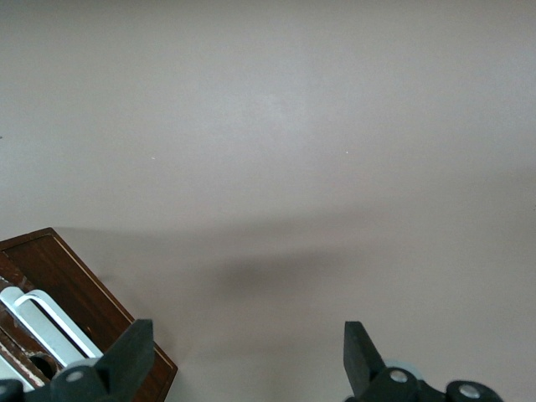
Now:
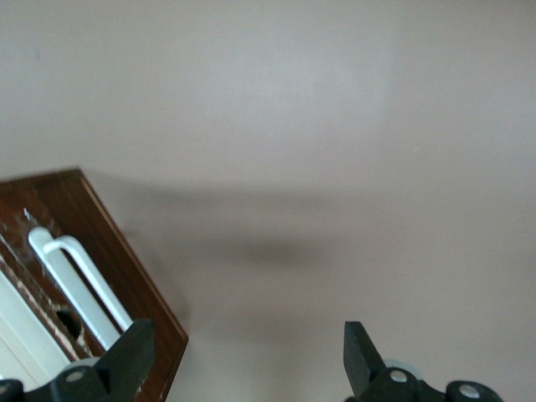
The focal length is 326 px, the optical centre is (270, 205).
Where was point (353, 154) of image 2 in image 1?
[290, 169]
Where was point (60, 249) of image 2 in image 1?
[30, 301]
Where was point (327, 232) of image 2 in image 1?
[284, 243]
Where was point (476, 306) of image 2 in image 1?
[444, 286]
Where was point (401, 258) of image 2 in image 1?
[359, 254]
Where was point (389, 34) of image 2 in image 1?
[295, 60]
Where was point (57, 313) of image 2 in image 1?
[31, 359]
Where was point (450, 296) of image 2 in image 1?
[416, 281]
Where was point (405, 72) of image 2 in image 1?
[318, 88]
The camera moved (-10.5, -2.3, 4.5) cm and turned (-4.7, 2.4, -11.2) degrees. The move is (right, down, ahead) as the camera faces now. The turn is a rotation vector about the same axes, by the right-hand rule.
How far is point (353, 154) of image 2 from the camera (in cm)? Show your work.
Same point in image 1: (290, 169)
Lens distortion: small
Corrected for the turn = (290, 169) rotated by (4.7, -2.4, 11.2) degrees = (286, 145)
Shift in x = 286 - 353 = -67 px
Pixels from centre = 286 - 270 = 16 px
Depth = (focal length * move right - pixels from centre * move ahead) / shift = (326 * (-10.5) - 16 * 4.5) / (-67) = (-3423 - 72) / (-67) = -3495 / (-67) = 52.2 cm
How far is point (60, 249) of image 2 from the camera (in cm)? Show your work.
Same point in image 1: (30, 301)
Lens distortion: small
Corrected for the turn = (30, 301) rotated by (4.7, -2.4, 11.2) degrees = (0, 225)
Shift in x = 0 - 60 = -60 px
Pixels from centre = 0 - 270 = -270 px
Depth = (focal length * move right - pixels from centre * move ahead) / shift = (326 * (-10.5) - (-270) * 4.5) / (-60) = (-3423 - (-1215)) / (-60) = -2208 / (-60) = 36.8 cm
